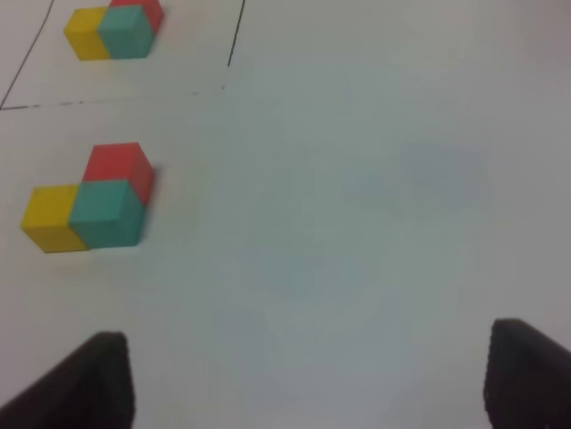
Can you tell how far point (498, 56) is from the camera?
517 millimetres
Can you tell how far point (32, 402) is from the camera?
88 millimetres
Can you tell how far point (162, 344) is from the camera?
377 millimetres
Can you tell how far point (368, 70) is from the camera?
531 millimetres
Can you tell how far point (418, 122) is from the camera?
477 millimetres
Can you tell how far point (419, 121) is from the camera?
478 millimetres
